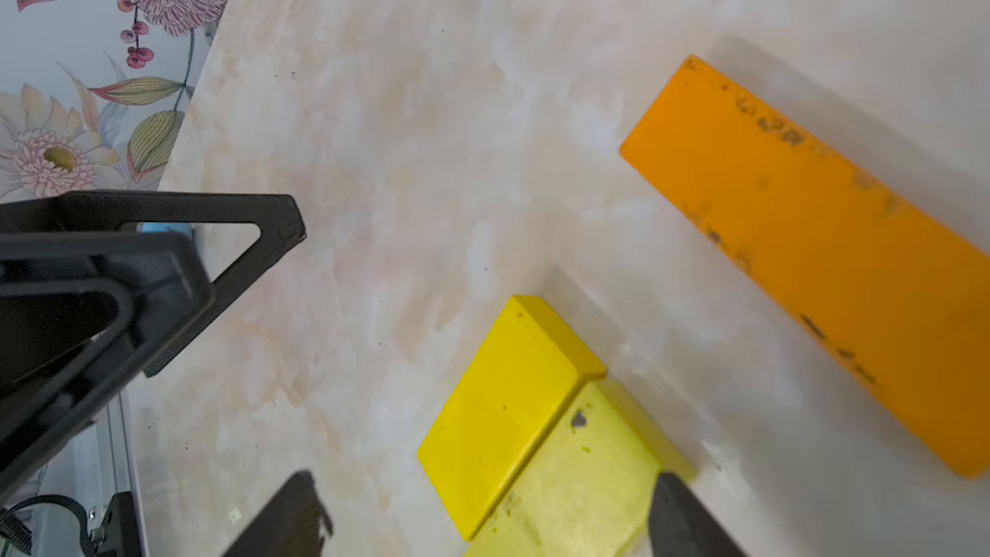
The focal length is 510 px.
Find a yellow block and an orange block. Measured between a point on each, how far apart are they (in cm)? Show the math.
Yellow block: at (535, 362), depth: about 13.7 cm
Orange block: at (966, 349), depth: about 8.3 cm
Offset in the image plane: about 6.8 cm
Depth offset = 13.7 - 8.3 = 5.4 cm
Distance = sqrt(offset in the image plane^2 + depth offset^2) = sqrt(6.8^2 + 5.4^2) = 8.7 cm
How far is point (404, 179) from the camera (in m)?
0.21
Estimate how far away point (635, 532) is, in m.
0.11
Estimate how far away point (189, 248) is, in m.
0.09
